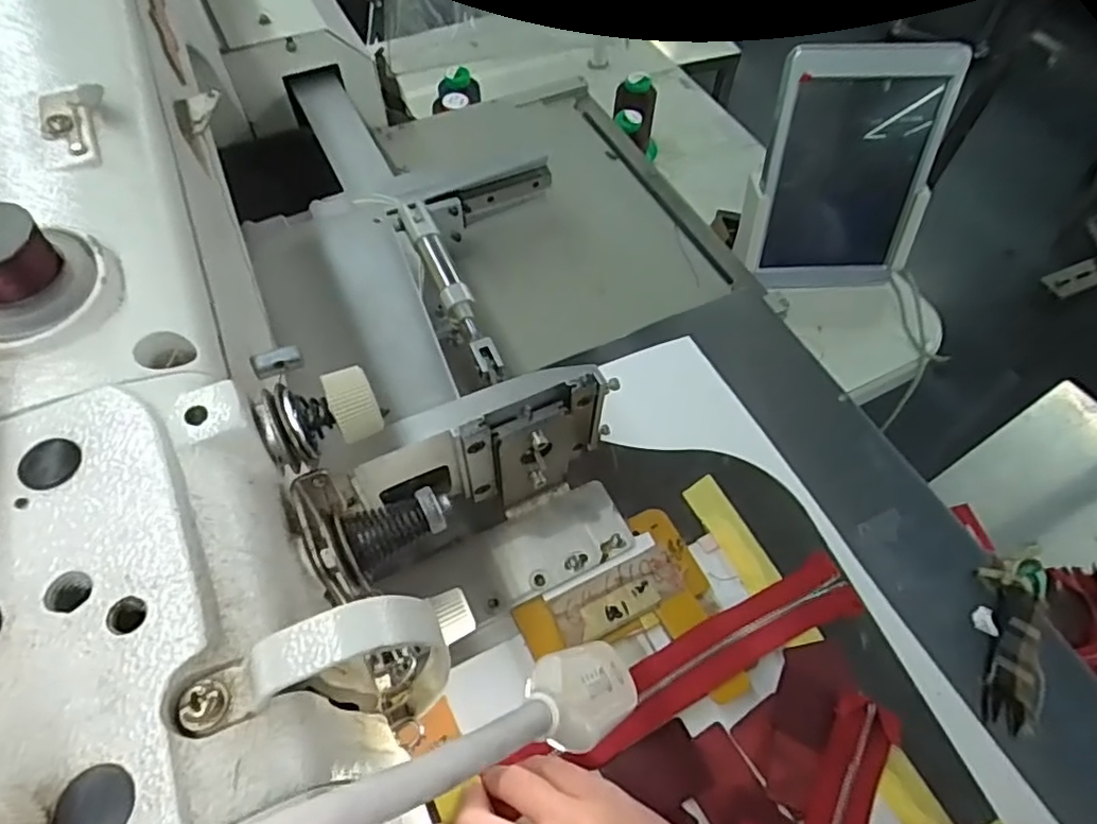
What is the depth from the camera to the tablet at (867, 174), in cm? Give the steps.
Opposite edges: (894, 43), (825, 277)
Actual size across the line of sight ≈ 21.8 cm
Size in the image = √((894 − 825)² + (277 − 43)²) = 244 px
Focal length ≈ 640 px
Depth = focal length × actual size / size in the image = 640 × 21.8 / 244 = 57.2 cm
